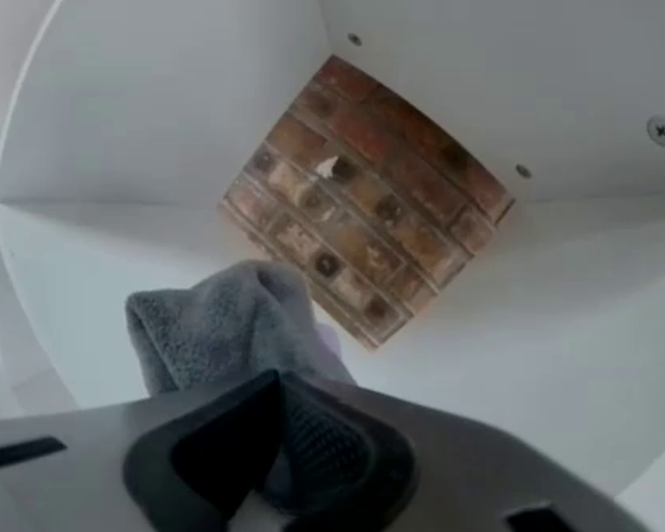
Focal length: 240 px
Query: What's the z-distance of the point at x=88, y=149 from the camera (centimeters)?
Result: 9
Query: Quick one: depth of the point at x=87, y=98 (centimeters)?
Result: 7
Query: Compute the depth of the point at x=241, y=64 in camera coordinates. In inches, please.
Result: 5
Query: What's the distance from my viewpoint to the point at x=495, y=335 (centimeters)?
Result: 15
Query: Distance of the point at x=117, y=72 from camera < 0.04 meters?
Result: no
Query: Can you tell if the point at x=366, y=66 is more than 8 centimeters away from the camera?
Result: yes
